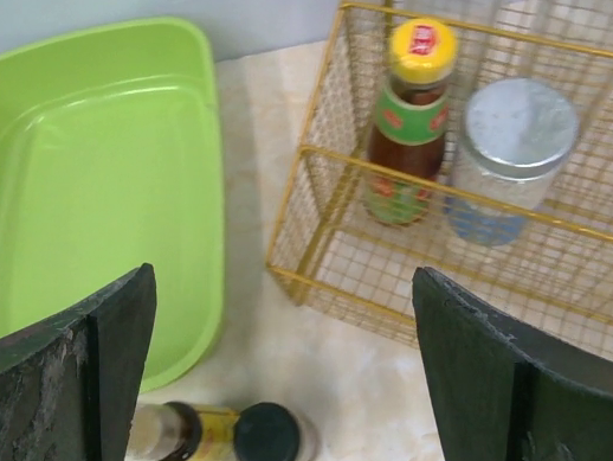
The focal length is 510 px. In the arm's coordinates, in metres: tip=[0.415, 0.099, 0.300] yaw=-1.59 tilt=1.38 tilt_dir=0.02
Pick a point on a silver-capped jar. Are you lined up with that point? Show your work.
Silver-capped jar: pixel (517, 135)
Where the gripper would land, going straight down: (355, 409)
Gap right in the picture ≈ 0.103 m
Gap up in the picture ≈ 0.105 m
Picture right, in the arm's axes = (cos(yaw), sin(yaw)) = (cos(-1.59), sin(-1.59)) = (-0.019, -1.000)
Picture up, in the arm's axes = (-sin(yaw), cos(yaw)) = (1.000, -0.019)
Move = gap right × picture right + gap up × picture up = 0.103 × (-0.019, -1.000) + 0.105 × (1.000, -0.019) = (0.103, -0.105) m
Goal = tip + move = (0.415, 0.099) + (0.103, -0.105) = (0.518, -0.006) m
Length of the move = √(0.103² + (-0.105)²) = 0.147 m
Lined up (within 0.02 m)? 0.147 ≥ 0.02, so no
